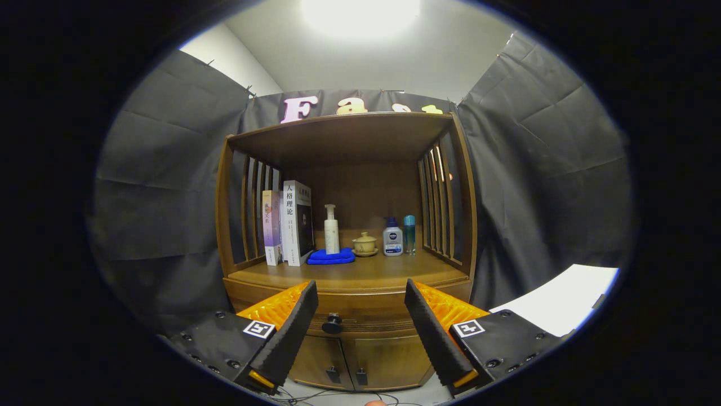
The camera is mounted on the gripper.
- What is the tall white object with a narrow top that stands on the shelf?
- It is a white pump bottle.
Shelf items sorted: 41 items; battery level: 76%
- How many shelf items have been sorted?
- 41 items have been sorted.
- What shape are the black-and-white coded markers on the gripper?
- The coded markers are square.
- Next, the distance between the spot at (481, 241) and the spot at (476, 175). Report lengths in cm. Format: JSON
- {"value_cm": 50.5}
- Next, the distance between the black coded marker at (258, 329) and the spot at (401, 155). Report lengths in cm. Format: JSON
- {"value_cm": 63.2}
- camera to the black coded marker at (258, 329) distance pls
Report lengths in cm. Format: JSON
- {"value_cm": 6.1}
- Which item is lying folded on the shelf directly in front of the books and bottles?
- A folded blue cloth is lying there on the shelf.
